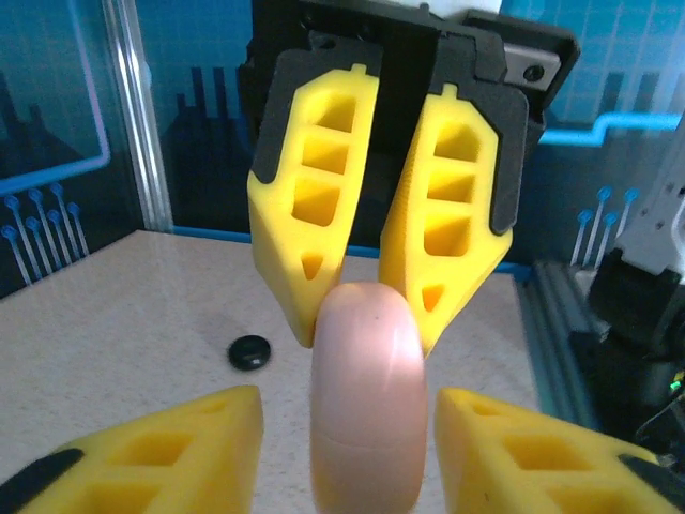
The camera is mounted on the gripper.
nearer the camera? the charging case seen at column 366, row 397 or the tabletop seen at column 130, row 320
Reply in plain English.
The charging case sits closer.
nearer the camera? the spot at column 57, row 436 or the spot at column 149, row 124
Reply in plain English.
The spot at column 57, row 436 sits closer.
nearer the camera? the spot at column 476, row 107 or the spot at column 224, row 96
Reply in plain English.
The spot at column 476, row 107 sits closer.
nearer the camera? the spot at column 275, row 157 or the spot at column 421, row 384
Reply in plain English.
The spot at column 421, row 384 sits closer.
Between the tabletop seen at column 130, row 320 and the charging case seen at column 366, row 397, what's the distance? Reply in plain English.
It's about 554 millimetres.
